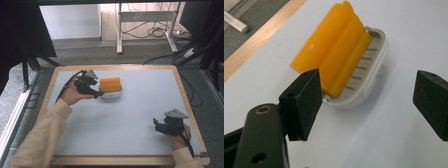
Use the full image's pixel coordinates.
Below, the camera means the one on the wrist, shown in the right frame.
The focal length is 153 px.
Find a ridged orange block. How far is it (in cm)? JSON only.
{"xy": [334, 52], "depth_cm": 18.7}
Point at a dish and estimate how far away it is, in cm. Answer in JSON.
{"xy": [367, 79], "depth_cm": 20.2}
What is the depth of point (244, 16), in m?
1.291
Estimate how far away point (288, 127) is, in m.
0.078
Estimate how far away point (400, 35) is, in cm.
27.6
